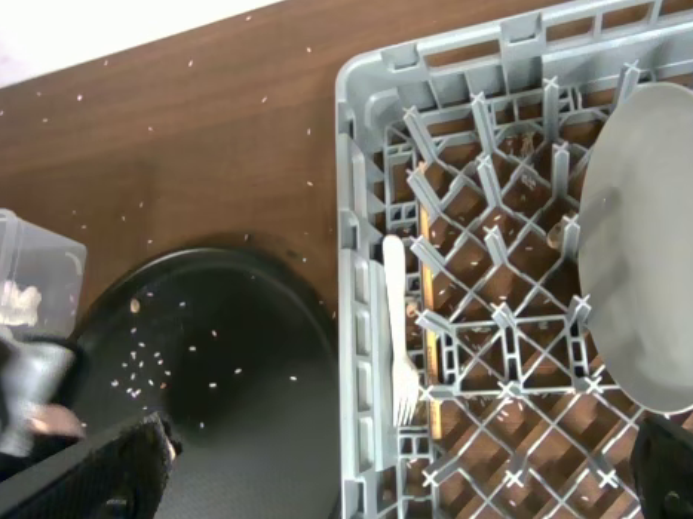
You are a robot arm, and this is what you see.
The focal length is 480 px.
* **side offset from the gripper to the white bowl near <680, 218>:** right: 0.150 m
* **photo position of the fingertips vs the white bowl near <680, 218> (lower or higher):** lower
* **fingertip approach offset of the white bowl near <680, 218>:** 0.168 m
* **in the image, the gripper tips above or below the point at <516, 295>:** below
